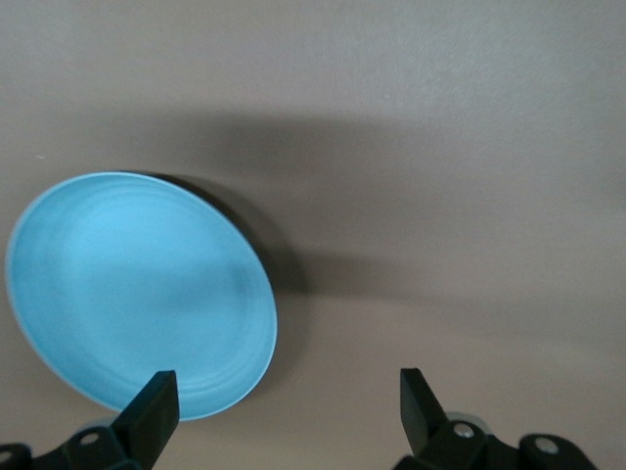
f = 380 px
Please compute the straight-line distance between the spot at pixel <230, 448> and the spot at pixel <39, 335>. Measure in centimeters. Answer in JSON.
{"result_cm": 18}

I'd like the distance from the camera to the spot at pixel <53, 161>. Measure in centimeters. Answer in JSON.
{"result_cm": 26}

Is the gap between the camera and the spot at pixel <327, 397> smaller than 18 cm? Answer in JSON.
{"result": false}

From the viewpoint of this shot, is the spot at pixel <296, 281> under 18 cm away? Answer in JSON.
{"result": false}

